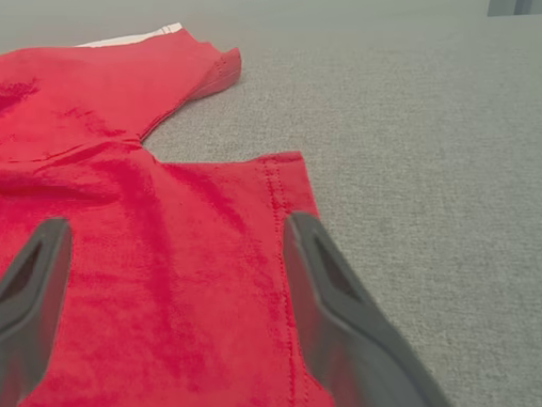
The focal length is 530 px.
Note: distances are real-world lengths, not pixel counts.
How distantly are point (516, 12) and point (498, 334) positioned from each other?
61.3 centimetres

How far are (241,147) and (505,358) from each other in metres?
0.148

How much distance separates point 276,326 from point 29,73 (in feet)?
0.843

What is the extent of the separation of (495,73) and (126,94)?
0.217 m

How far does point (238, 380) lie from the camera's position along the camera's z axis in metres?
0.173

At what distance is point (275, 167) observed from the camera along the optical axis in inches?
9.67

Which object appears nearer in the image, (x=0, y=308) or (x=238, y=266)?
(x=0, y=308)

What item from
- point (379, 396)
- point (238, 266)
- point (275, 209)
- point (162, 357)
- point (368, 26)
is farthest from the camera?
point (368, 26)

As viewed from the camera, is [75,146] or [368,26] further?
[368,26]

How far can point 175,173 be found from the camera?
25.1cm

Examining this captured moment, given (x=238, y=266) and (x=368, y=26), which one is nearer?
(x=238, y=266)

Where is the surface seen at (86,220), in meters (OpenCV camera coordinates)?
(-0.084, 0.008, 0.231)

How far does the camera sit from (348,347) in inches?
3.13

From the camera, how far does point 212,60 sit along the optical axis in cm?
33.3

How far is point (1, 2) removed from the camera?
0.717 metres

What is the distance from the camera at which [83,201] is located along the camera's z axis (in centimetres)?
24.0

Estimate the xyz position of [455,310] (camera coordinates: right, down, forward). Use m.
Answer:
(0.062, 0.037, 0.198)

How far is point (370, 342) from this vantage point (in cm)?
7.9

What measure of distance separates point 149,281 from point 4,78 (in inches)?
8.05

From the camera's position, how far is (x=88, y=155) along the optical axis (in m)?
0.254

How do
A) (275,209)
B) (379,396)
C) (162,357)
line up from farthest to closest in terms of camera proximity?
(275,209) > (162,357) > (379,396)

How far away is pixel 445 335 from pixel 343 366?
122 millimetres

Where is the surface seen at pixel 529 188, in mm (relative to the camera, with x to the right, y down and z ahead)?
(107, -7, 245)
